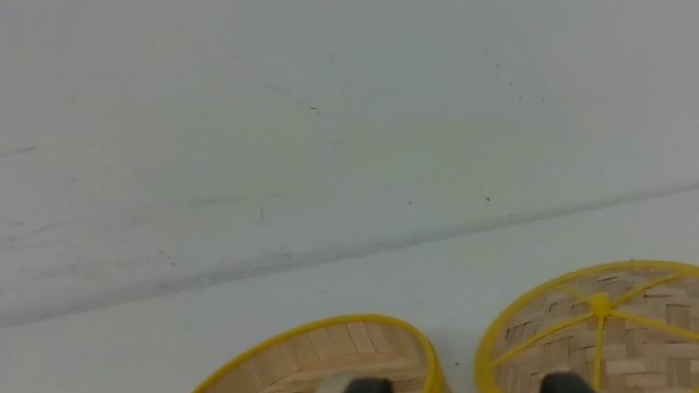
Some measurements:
Give me the range from the camera to the point at column 185, row 92.
[A] 23 inches
[B] 37 inches
[C] 15 inches
[D] 9 inches
-> [B]
If you stretched a string from the point at column 445, row 177 straight to the point at column 185, row 92, how long would it be?
[A] 12 inches
[B] 8 inches
[C] 5 inches
[D] 3 inches
-> [A]
Is the point at column 452, row 33 less than 47 inches out from the lens?
[A] No
[B] Yes
-> [B]
Does the gap between the lens and the point at column 255, row 38 exceed 20 inches?
[A] Yes
[B] No
-> [A]
